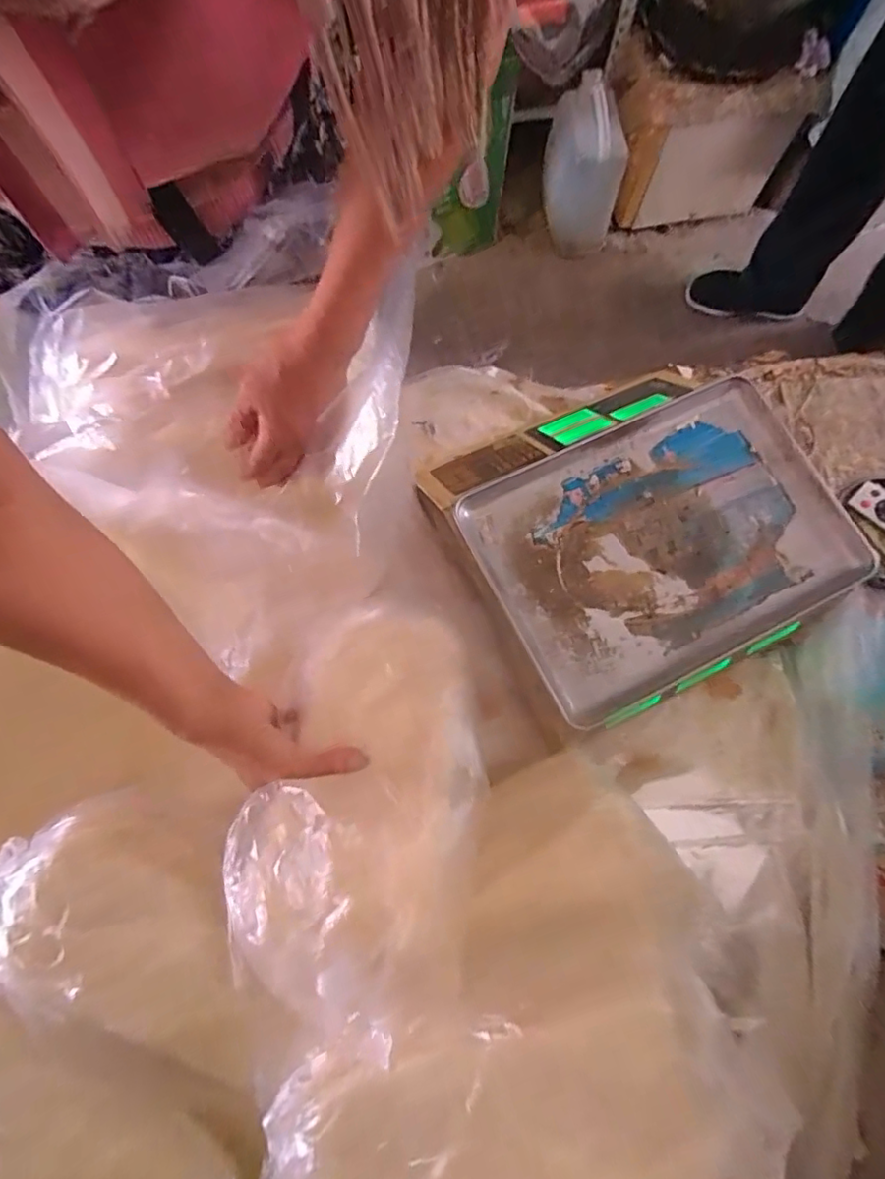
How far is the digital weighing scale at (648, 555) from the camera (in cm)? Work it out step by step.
Endpoints: (492, 620), (807, 455)
Real span ~ 35.9 cm
Span in pixels = sqrt((807 - 492)**2 + (620 - 455)**2) = 356 px
Focal length ~ 560 px
Distance = focal length * real span / span in pixels = 560 * 35.9 / 356 = 56.5 cm
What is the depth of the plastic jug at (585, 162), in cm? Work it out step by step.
Endpoints: (600, 69), (563, 253)
Real span ~ 39.4 cm
Span in pixels = sqrt((600 - 563)**2 + (253 - 69)**2) = 188 px
Distance = focal length * real span / span in pixels = 560 * 39.4 / 188 = 117.4 cm
